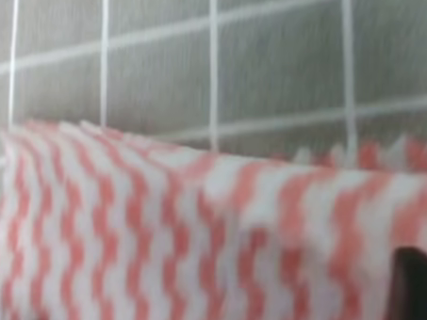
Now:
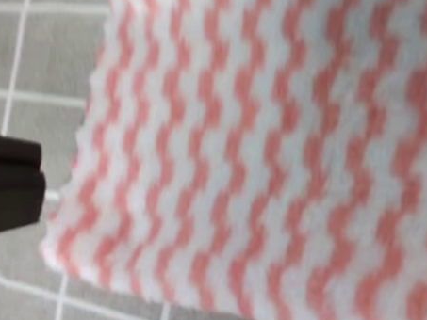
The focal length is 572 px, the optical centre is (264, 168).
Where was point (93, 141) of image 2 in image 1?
[3, 299]
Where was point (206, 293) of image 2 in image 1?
out of view
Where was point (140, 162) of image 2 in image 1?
[49, 314]
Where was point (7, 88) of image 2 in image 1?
out of view
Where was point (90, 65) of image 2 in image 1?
out of view
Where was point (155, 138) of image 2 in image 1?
[59, 286]
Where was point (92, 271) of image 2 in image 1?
out of view
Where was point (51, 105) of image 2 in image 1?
out of view
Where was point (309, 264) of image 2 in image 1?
out of view
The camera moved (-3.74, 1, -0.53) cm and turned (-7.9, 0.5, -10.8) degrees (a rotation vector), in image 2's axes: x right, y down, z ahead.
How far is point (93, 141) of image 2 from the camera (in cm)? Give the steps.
In image 1: (3, 299)
Lens distortion: small
Without the rotation = (3, 299) rotated by (7.9, -0.5, 10.8) degrees = (-11, 168)
Parallax in x = -11 - 93 = -104 px
Pixels from centre = -11 - 264 = -275 px
Depth = (focal length * move right - pixels from centre * move ahead) / parallax = (572 * (-3.74) - (-275) * (-0.53)) / (-104) = (-2139.28 - 145.75) / (-104) = -2285.03 / (-104) = 22.0 cm
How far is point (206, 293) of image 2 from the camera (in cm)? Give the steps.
In image 1: out of view, so can't triangulate
Estimated depth: about 18.3 cm
